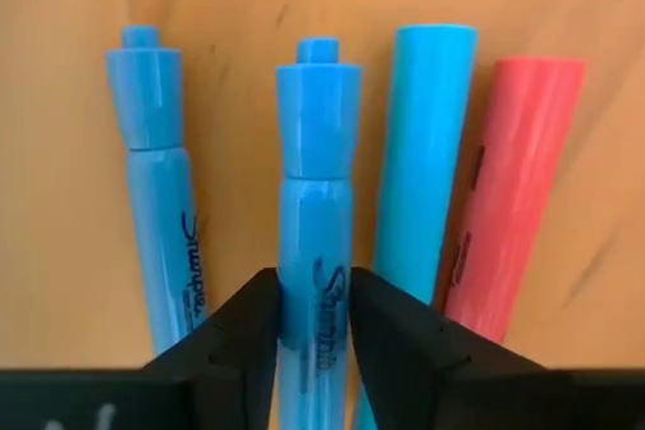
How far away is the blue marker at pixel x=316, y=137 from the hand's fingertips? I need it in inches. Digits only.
1.7
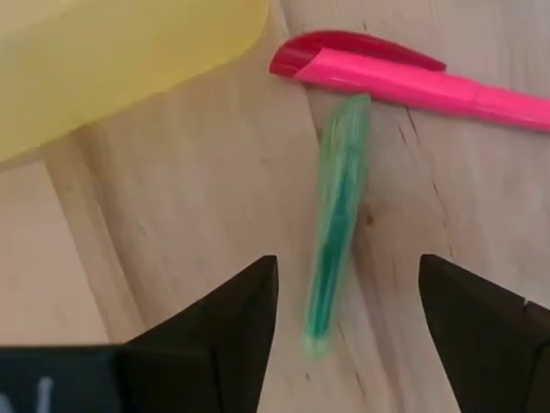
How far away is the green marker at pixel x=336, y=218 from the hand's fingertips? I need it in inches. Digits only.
0.8
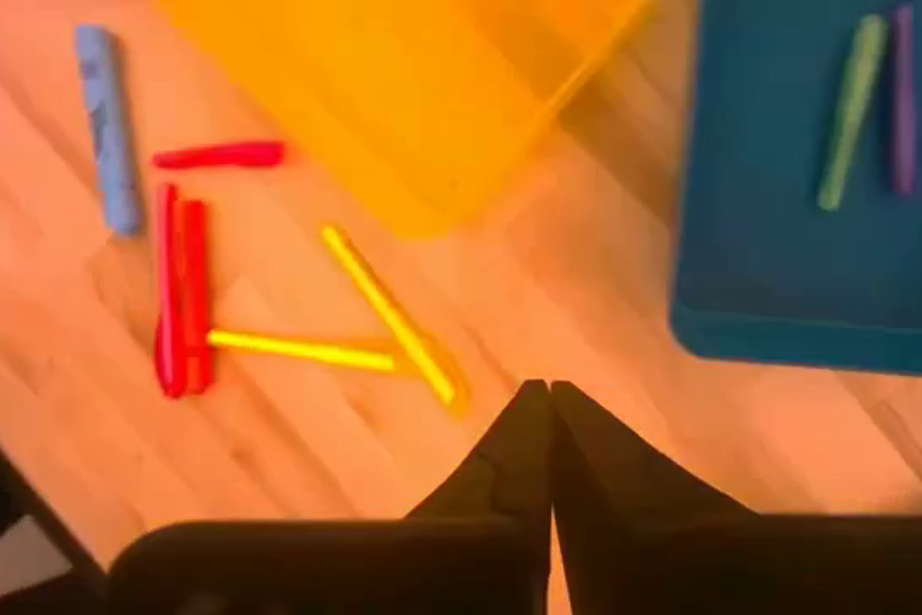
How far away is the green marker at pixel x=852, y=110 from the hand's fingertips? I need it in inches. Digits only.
9.9
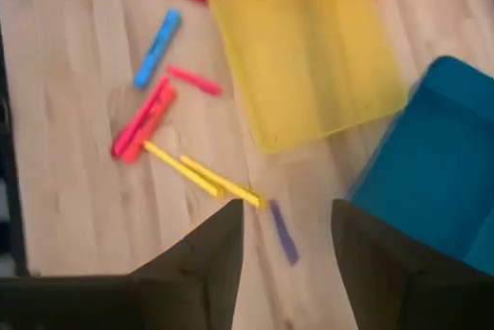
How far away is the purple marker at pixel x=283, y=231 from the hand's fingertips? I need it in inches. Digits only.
12.4
